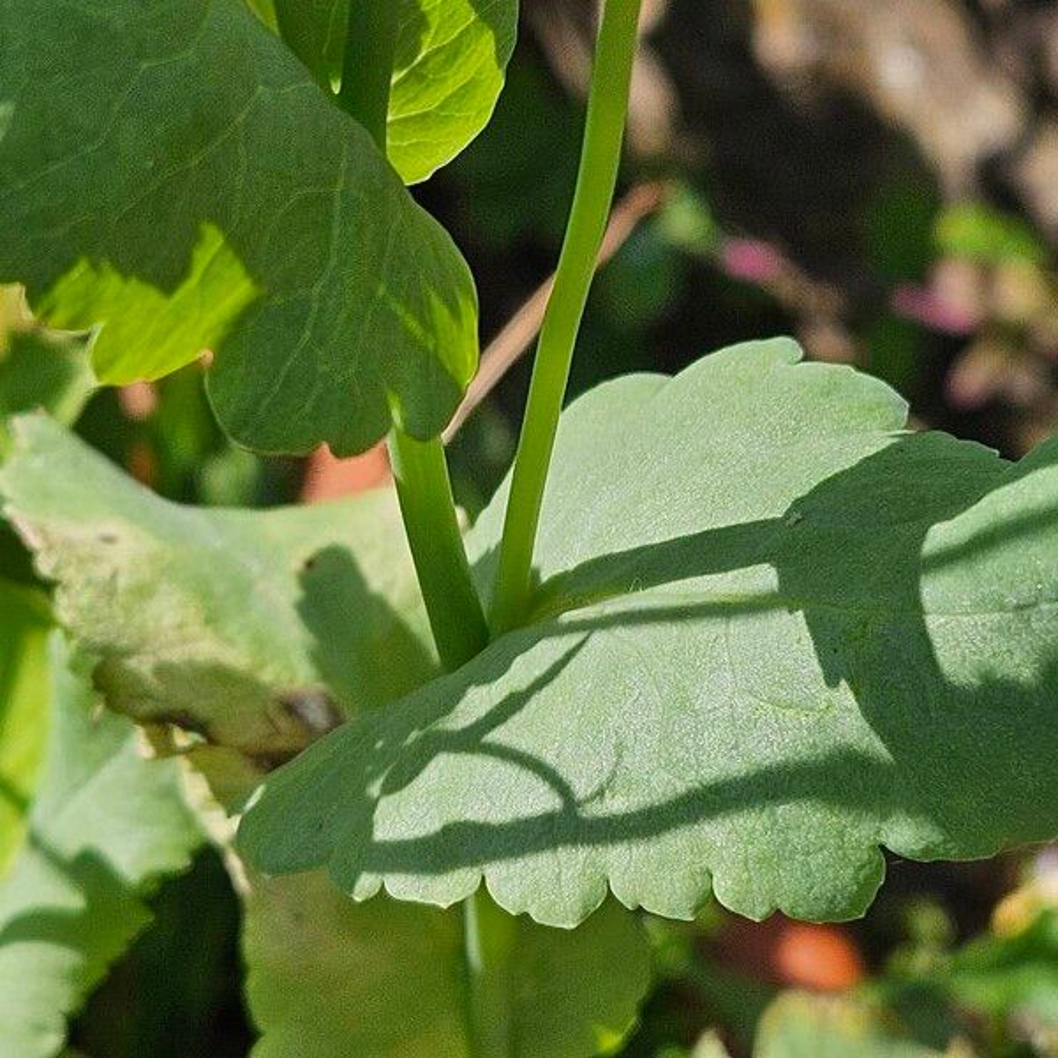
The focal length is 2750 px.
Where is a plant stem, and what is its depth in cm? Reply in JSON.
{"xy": [438, 549], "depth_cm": 33.7}
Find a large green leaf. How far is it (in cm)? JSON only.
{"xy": [424, 979], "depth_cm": 37.5}
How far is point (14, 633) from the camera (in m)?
0.45
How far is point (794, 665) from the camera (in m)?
0.31
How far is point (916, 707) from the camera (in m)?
0.30
